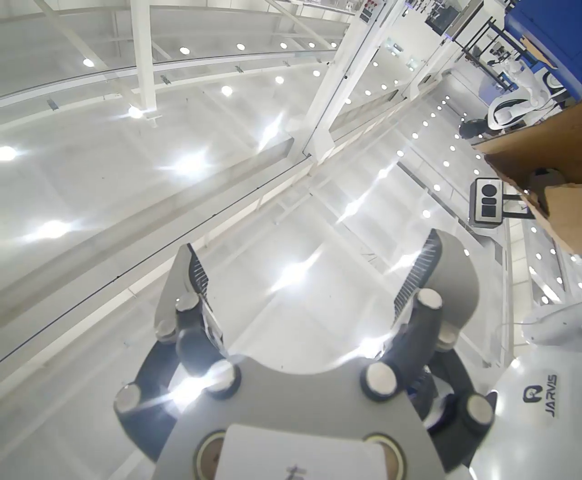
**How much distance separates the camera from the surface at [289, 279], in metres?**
~4.01m.

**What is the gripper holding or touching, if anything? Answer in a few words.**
Nothing, its jaws are empty

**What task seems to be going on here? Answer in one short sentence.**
No clear task is under way; the open gripper is pointing up towards the ceiling.

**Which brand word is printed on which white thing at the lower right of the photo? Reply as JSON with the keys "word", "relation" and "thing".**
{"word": "JARVIS", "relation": "on", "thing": "smooth white surface"}

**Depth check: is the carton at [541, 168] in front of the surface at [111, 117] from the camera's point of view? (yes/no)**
Yes.

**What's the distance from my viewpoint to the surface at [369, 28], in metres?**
~3.57m.

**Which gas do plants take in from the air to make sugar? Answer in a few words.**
Carbon dioxide

